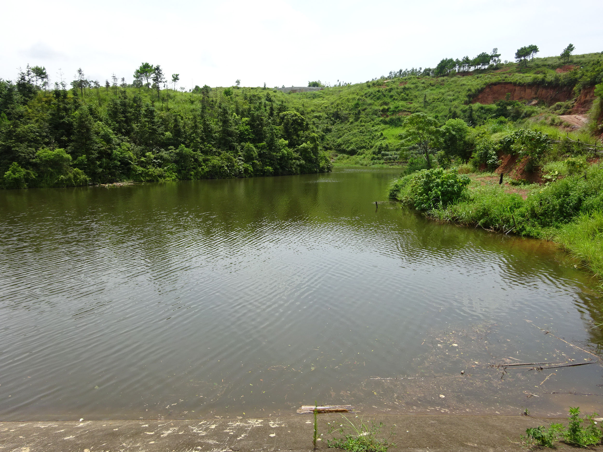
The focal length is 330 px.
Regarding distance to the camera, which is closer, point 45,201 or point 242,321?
point 242,321

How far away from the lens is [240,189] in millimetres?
40125

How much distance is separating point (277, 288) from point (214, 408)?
5666 mm

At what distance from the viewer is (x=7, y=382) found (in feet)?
22.2

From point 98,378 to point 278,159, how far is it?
57.7 meters

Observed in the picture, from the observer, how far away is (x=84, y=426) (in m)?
5.44

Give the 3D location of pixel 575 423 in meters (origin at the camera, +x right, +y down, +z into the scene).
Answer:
(3.73, 2.69, 4.45)

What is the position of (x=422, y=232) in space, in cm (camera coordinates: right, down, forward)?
(723, 40, 1947)

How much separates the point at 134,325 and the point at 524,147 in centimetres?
2514

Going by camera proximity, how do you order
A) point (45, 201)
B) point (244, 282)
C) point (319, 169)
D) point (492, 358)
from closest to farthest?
1. point (492, 358)
2. point (244, 282)
3. point (45, 201)
4. point (319, 169)

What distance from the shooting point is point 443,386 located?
6.64 metres

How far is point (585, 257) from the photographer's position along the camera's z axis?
12914 millimetres

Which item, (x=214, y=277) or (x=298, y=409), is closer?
(x=298, y=409)

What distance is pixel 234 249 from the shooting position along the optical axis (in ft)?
53.4

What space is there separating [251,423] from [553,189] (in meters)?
18.5

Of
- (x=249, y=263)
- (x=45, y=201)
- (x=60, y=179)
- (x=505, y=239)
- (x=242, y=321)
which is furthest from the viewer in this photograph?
(x=60, y=179)

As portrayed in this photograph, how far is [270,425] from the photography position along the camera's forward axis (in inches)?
209

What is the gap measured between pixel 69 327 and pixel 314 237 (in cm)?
1216

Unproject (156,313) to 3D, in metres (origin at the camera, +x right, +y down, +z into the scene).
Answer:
(-4.32, 2.60, 9.73)

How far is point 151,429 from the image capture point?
518 cm

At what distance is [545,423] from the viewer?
17.6ft

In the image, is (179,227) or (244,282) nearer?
(244,282)

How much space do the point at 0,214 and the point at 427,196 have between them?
3058cm
